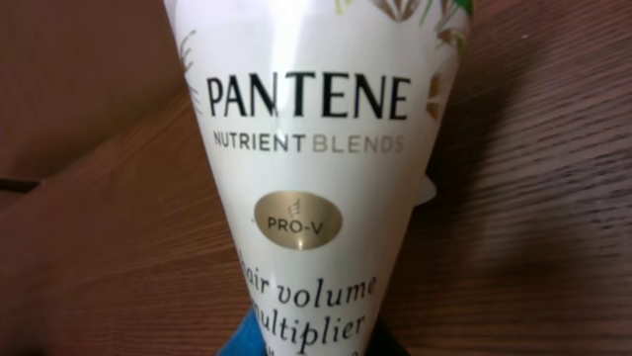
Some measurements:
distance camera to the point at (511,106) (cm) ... 15.2
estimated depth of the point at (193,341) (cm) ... 24.7
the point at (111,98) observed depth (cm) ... 33.5
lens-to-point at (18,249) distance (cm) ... 52.8
